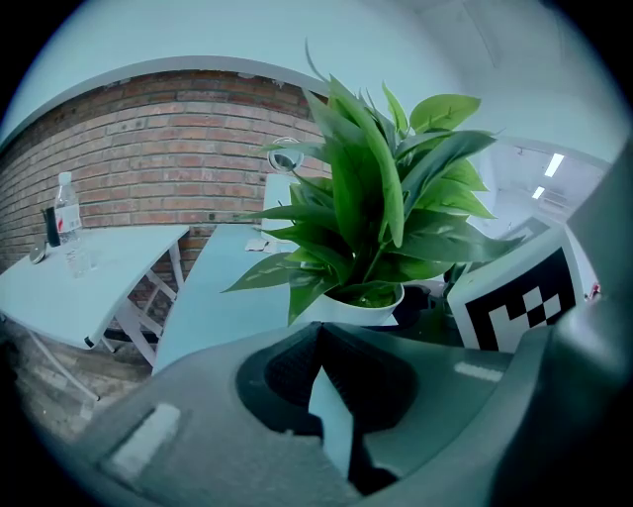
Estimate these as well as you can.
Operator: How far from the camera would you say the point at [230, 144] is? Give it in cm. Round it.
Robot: 47 centimeters from the camera.
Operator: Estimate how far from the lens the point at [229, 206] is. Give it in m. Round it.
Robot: 0.57 meters or so.
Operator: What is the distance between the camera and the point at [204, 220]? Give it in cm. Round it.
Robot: Close to 54 centimeters.
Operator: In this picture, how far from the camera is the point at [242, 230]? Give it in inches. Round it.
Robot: I'd estimate 21 inches.
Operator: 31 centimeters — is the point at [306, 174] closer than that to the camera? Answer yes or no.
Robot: No.
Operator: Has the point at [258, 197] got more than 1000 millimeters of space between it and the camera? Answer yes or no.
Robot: No.
